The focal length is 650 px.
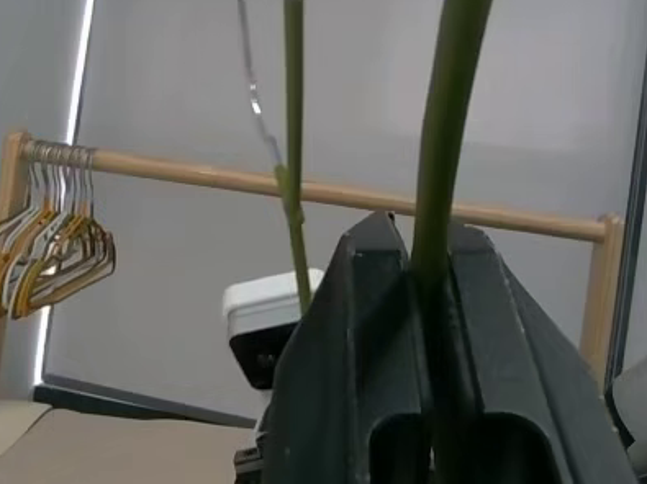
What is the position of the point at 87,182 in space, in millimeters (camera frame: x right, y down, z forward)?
(-307, -79, 844)

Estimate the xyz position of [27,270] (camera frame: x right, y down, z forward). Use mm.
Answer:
(-328, 31, 724)

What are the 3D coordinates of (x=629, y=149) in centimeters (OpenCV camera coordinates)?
(61.6, -18.7, 126.9)

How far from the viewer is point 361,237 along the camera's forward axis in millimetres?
82

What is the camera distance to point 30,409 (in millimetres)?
797

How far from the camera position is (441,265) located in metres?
0.075

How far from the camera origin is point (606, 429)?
64 millimetres

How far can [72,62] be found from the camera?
1.335 metres

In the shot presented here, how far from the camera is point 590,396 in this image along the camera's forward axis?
6.5cm

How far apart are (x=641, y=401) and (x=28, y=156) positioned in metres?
0.746

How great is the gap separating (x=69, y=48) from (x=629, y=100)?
1.142 m

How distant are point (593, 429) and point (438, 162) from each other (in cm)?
3.1

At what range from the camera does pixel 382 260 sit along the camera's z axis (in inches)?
3.02

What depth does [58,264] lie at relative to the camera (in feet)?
2.568

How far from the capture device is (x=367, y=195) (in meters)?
0.802

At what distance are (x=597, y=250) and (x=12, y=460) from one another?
0.687 metres
